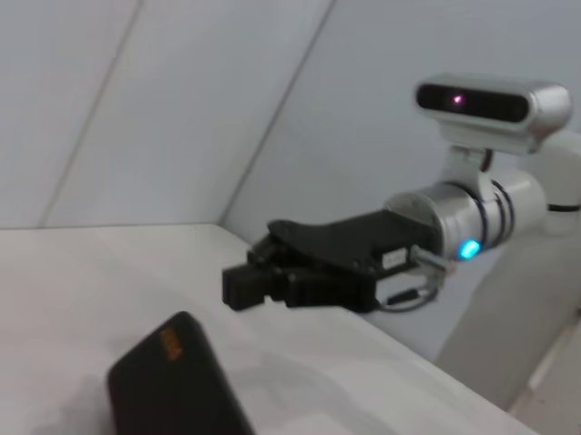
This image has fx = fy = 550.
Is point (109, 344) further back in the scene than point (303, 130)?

No

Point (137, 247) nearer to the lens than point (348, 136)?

Yes

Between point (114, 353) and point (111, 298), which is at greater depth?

Point (111, 298)

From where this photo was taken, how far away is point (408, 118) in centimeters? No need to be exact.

Approx. 78 cm

